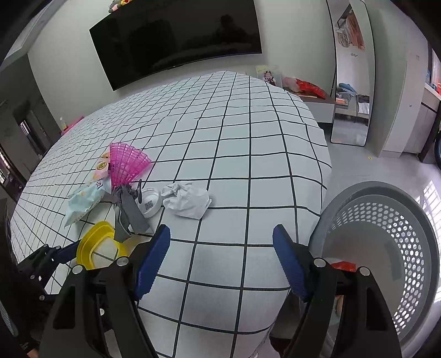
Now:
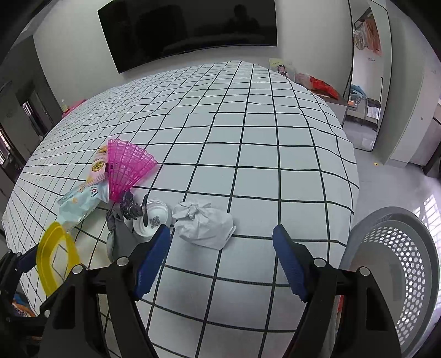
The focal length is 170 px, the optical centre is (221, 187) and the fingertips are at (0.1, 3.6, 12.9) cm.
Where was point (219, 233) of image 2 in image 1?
[197, 203]
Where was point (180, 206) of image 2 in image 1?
[167, 187]
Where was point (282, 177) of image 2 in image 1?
[252, 161]
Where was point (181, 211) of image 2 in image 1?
[168, 190]
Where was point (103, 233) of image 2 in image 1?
[107, 217]
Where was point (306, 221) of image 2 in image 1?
[273, 192]
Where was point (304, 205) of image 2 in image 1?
[271, 180]
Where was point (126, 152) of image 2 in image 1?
[125, 152]
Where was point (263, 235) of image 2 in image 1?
[235, 205]
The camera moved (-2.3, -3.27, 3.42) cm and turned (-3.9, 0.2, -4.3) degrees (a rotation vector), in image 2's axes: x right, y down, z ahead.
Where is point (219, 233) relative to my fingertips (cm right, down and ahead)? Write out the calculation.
Match in image 1: (197, 203)
Lens distortion: small
With the camera's turn undone = (197, 203) rotated by (3.9, -0.2, 4.3) degrees = (196, 190)
Parallax in y = 190 − 233 = -43 px
Pixels from centre = 190 − 187 = 3 px
Depth = (focal length × move down − pixels from centre × move ahead) ÷ parallax = (170 × (-3.27) − 3 × 3.42) ÷ (-43) = (-555.9 − 10.26) ÷ (-43) = -566.16 ÷ (-43) = 13.2 cm
Right of the camera = (x − centre x) × depth ÷ focal length = (219 − 221) × 13.2 ÷ 170 = -0.2 cm
Down from the camera = (y − centre y) × depth ÷ focal length = (233 − 187) × 13.2 ÷ 170 = 3.6 cm
From the fingertips = (right, down, depth) − fingertips = (-0.2, 3.6, 13.2) − (0.1, 3.6, 12.9) = (-0.3, 0.0, 0.3) cm
If I closed now, would that point be between the fingertips? yes
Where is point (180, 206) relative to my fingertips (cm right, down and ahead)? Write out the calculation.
Match in image 1: (167, 187)
Lens distortion: small
With the camera's turn undone = (167, 187) rotated by (3.9, -0.2, 4.3) degrees = (167, 171)
Parallax in y = 171 − 206 = -35 px
Pixels from centre = 171 − 187 = -16 px
Depth = (focal length × move down − pixels from centre × move ahead) ÷ parallax = (170 × (-3.27) − (-16) × 3.42) ÷ (-35) = (-555.9 − (-54.72)) ÷ (-35) = -501.18 ÷ (-35) = 14.3 cm
Right of the camera ≈ -3.6 cm
Down from the camera ≈ 1.7 cm
From the fingertips = (right, down, depth) − fingertips = (-3.6, 1.7, 14.3) − (0.1, 3.6, 12.9) = (-3.7, -1.9, 1.4) cm
If I closed now, would that point be between the fingertips? no
